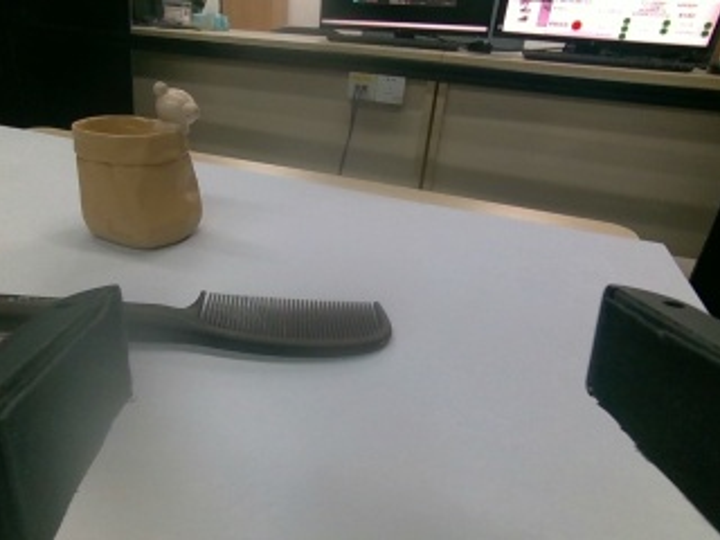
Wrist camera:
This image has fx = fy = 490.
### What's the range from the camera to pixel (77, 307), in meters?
0.08 meters.

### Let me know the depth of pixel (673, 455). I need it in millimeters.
77 millimeters.

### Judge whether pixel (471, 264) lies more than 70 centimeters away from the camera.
No.

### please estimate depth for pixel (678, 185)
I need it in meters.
1.38 meters.

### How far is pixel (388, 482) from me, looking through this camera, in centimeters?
18 centimeters.

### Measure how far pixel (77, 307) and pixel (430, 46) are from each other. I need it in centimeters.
166 centimeters.

